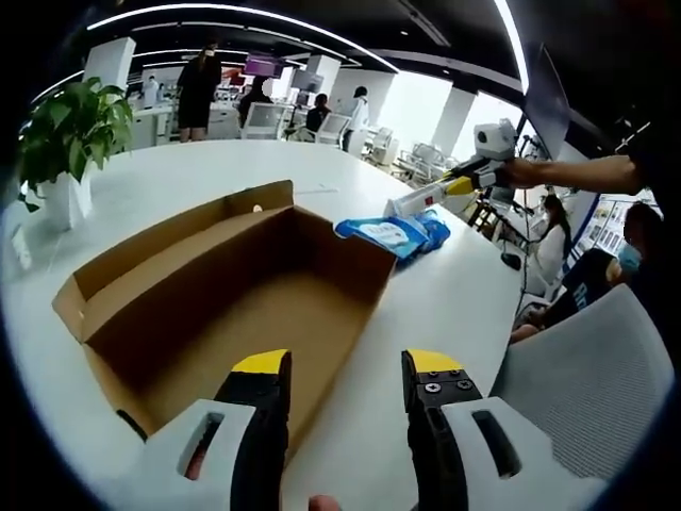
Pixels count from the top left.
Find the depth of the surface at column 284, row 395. approximately 75 mm
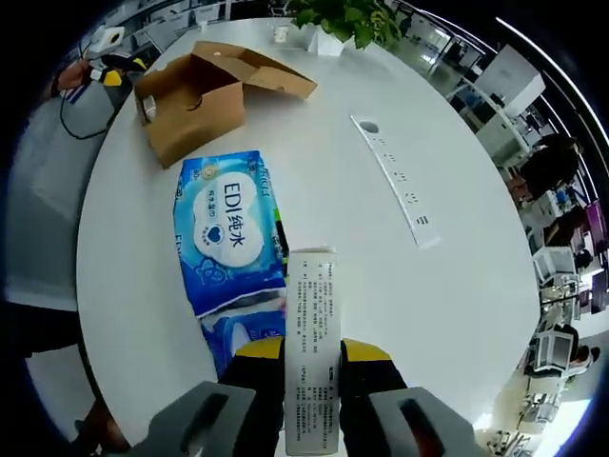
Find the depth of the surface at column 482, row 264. approximately 304 mm
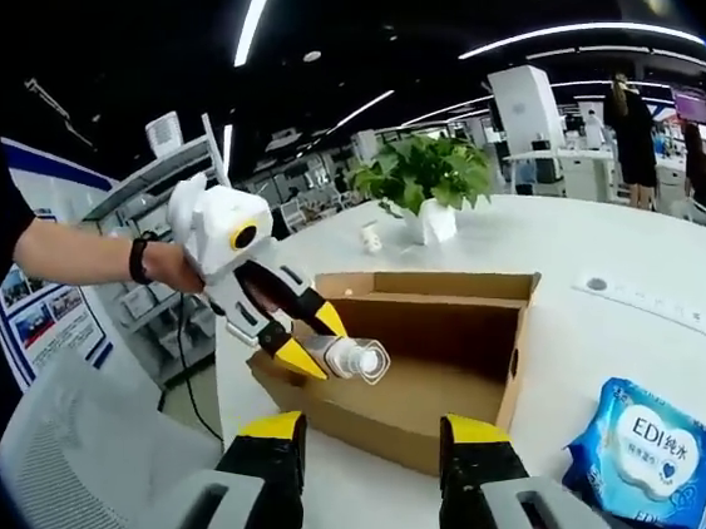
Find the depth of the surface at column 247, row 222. approximately 186 mm
